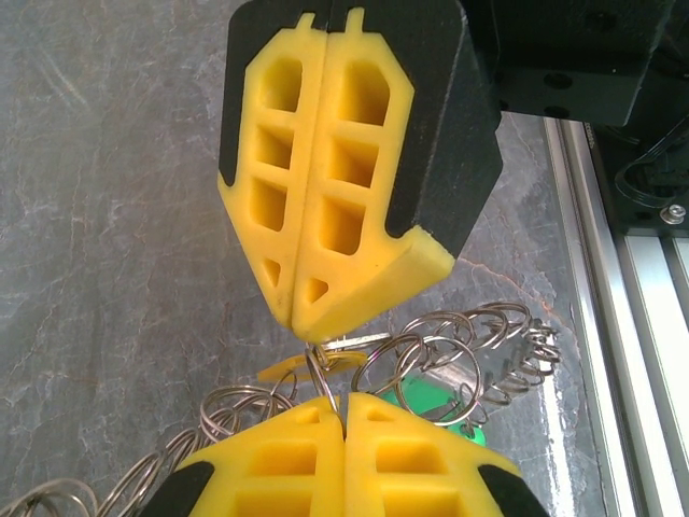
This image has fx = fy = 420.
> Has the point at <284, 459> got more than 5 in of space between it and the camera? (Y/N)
N
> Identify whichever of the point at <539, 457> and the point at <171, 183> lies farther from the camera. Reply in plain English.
The point at <171, 183> is further away.
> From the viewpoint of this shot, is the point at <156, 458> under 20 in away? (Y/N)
Y
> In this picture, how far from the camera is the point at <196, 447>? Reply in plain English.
I'd say 9.3 in.
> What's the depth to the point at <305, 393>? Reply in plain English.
Close to 9.7 in.
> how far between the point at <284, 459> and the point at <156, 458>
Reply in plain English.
Just about 7.9 in.
